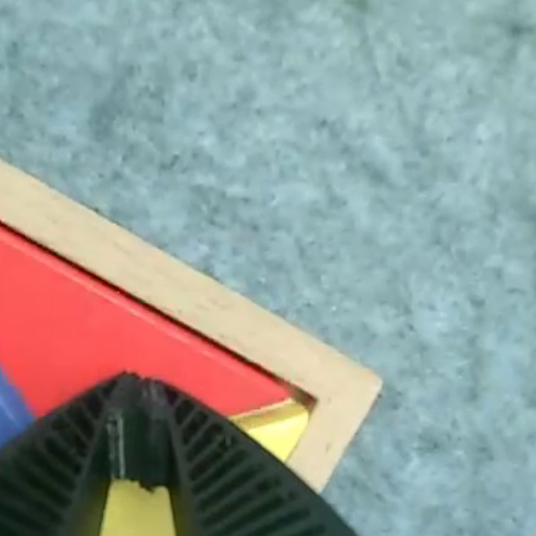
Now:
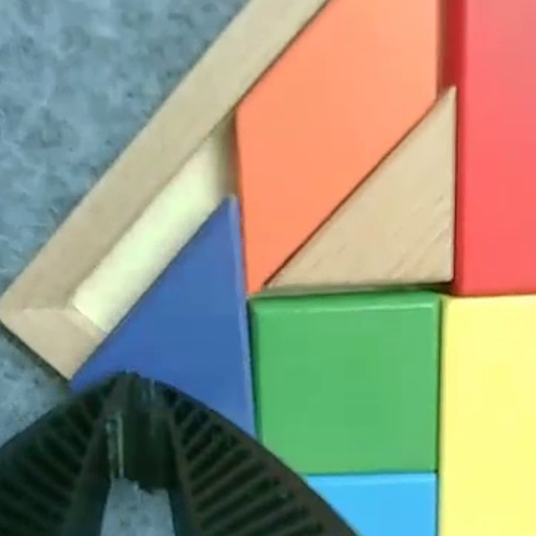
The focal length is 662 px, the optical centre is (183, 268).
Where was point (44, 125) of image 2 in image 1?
out of view
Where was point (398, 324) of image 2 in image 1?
out of view
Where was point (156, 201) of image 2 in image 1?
out of view
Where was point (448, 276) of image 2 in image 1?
out of view
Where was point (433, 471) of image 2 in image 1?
out of view
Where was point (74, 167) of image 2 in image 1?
out of view
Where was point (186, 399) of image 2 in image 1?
on the gripper
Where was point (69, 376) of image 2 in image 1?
out of view
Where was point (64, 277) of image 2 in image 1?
out of view
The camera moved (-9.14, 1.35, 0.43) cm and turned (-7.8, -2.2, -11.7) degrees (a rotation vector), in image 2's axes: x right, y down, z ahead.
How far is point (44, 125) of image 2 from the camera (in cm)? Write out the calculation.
Same point in image 1: out of view, so can't triangulate
Estimated depth ≈ 12.7 cm
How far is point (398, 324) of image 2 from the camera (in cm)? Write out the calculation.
Same point in image 1: out of view, so can't triangulate
Estimated depth ≈ 12.4 cm
